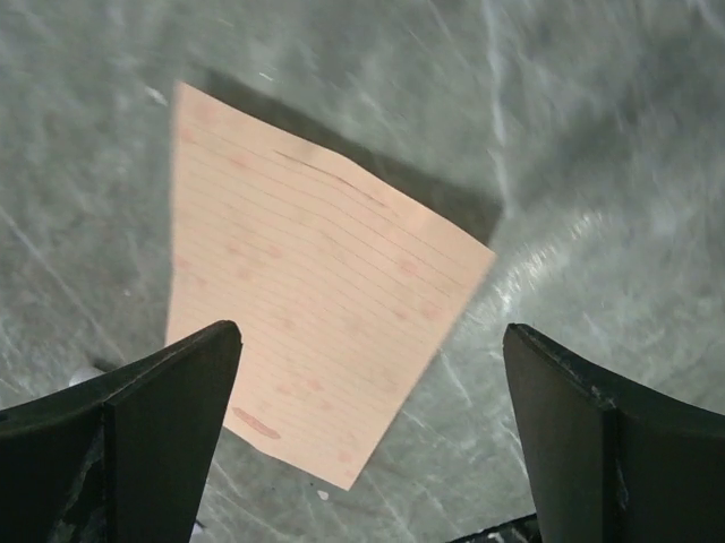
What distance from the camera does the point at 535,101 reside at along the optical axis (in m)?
0.159

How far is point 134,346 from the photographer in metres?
0.324

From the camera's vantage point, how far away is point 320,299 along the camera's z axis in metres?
0.240

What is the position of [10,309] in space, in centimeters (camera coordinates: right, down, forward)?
(-24.6, 2.7, 35.6)

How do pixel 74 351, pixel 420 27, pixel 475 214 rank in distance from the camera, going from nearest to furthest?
1. pixel 420 27
2. pixel 475 214
3. pixel 74 351

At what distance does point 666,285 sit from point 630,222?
30mm

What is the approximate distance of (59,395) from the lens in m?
0.095

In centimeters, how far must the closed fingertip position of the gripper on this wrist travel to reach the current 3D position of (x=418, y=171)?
7.1

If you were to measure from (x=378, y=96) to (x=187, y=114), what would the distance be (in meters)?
0.086

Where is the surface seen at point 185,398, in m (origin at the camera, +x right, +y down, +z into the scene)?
(-0.040, 0.029, 0.113)

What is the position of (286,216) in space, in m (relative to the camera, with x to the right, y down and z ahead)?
(-0.034, -0.025, 0.222)

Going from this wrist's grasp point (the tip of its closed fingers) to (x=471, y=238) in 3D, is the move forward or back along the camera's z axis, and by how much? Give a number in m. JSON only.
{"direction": "forward", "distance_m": 0.032}

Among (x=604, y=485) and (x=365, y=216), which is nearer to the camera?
(x=604, y=485)

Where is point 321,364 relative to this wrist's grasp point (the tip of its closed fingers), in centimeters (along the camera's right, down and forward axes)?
(-2.5, 3.2, 11.6)

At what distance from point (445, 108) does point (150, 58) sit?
0.126 m

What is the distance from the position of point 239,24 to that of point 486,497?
0.266 metres

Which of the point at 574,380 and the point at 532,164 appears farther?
the point at 532,164

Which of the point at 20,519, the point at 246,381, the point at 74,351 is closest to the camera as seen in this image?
the point at 20,519

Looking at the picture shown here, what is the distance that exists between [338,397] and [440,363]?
0.224 ft

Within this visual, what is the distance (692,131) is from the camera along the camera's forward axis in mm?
147

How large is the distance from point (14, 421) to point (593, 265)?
0.578 ft

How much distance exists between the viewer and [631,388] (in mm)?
86

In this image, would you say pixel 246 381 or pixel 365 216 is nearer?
pixel 365 216

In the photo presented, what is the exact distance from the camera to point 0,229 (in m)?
0.308

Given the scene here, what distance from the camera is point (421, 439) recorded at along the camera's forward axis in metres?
0.269

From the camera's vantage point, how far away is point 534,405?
0.380ft

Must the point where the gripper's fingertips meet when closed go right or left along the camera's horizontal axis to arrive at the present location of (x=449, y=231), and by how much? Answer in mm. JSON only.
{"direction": "right", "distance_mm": 30}
